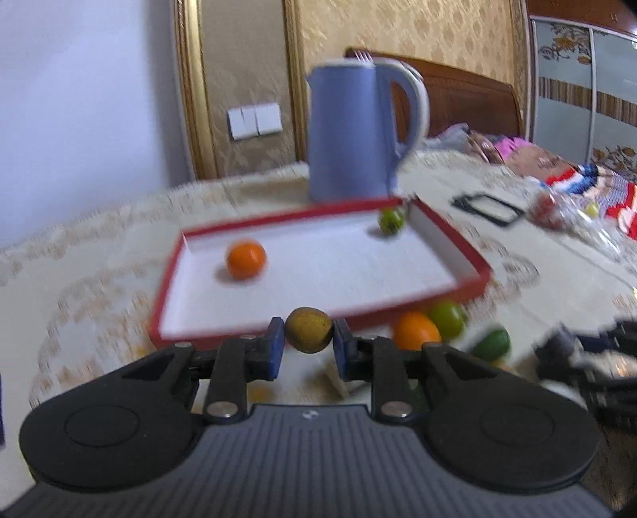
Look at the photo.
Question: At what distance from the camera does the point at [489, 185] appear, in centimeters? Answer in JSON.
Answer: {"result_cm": 54.9}

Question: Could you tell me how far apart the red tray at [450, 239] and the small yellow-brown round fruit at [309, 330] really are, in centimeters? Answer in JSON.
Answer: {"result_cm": 25.4}

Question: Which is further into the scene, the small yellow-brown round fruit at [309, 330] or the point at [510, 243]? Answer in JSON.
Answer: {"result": "point at [510, 243]"}

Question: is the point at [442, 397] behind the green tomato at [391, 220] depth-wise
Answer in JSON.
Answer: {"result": false}

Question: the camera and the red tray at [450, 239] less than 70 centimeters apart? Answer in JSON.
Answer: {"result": true}

